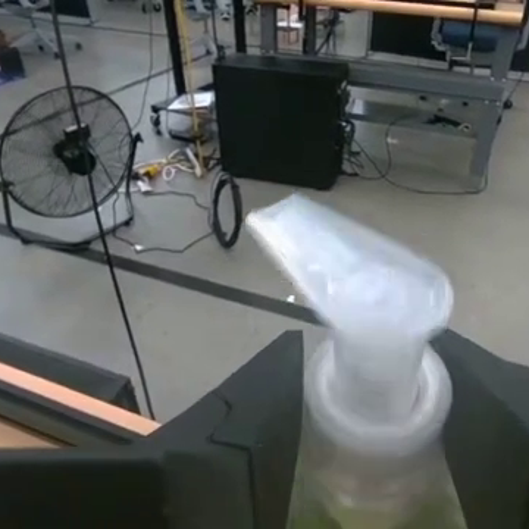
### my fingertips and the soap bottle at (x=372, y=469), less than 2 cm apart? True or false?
false

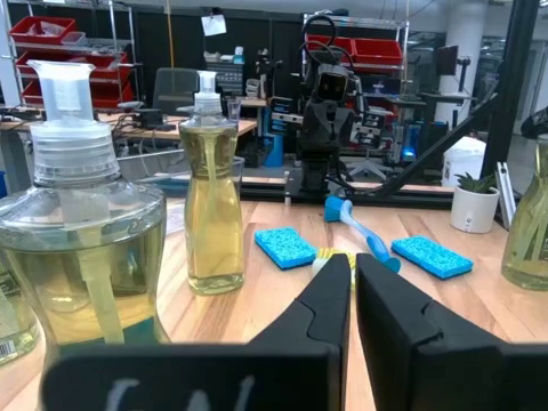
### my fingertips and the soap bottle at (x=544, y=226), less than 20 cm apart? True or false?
false

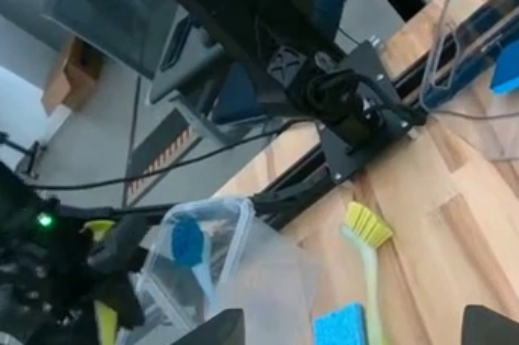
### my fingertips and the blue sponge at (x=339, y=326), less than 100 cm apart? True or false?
true

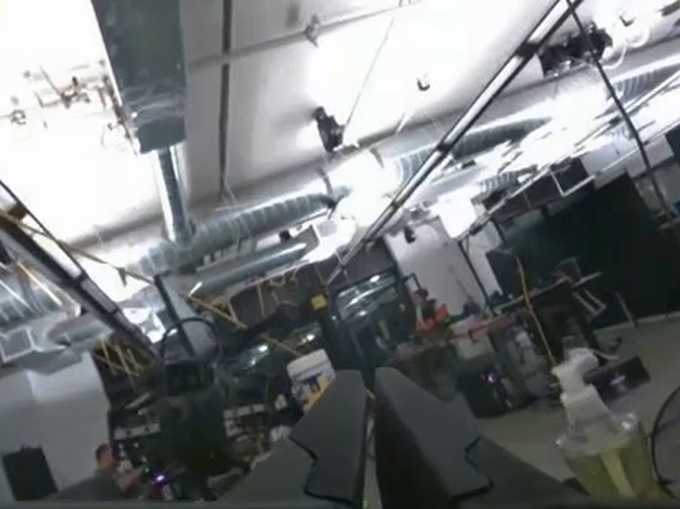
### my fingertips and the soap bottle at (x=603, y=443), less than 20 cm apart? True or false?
false

